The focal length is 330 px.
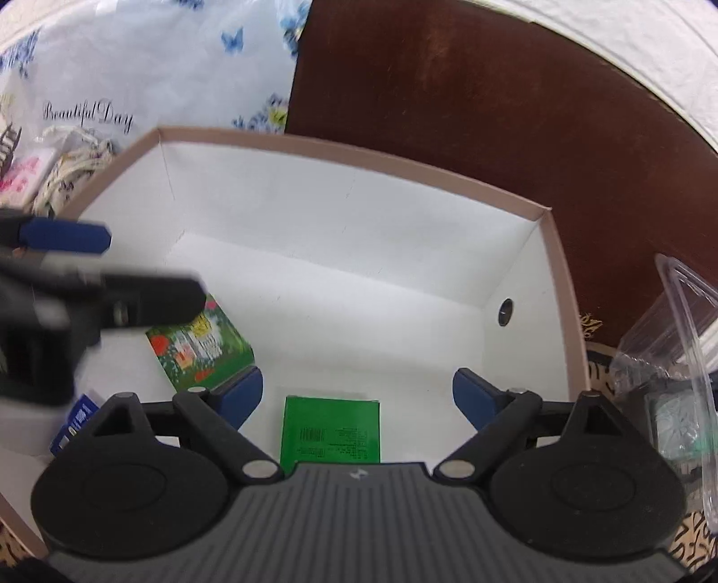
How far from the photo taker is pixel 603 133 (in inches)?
6.00

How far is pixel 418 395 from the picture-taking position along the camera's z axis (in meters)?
0.23

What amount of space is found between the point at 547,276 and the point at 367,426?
5.40 inches

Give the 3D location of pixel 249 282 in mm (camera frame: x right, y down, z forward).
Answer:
(-92, -10, 265)

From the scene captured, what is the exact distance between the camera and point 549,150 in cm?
17.4

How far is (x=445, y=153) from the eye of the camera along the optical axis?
194 millimetres

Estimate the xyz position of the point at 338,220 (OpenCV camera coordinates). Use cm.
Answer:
(-1.7, -5.4, 24.2)

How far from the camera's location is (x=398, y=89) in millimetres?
171

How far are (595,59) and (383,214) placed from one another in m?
0.18

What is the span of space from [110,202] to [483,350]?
0.975 ft

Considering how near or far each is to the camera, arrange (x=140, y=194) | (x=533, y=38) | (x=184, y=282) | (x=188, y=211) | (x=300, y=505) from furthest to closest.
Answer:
(x=188, y=211)
(x=140, y=194)
(x=533, y=38)
(x=184, y=282)
(x=300, y=505)

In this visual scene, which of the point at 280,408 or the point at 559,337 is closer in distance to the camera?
the point at 559,337

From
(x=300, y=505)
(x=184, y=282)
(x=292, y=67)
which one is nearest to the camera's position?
(x=300, y=505)

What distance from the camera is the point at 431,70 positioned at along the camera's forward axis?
0.16m

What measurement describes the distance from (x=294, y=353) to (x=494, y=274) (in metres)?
0.16

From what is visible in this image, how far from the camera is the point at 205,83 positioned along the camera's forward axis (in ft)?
0.59

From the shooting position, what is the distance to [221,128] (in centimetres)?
19.9

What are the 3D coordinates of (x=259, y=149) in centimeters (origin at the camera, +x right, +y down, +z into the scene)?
(-7.0, -9.9, 20.6)

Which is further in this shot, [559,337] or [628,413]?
[628,413]

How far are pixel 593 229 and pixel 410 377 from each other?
177mm

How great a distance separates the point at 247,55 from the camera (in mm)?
164

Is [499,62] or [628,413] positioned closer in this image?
[499,62]

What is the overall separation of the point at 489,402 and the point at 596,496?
0.199 ft
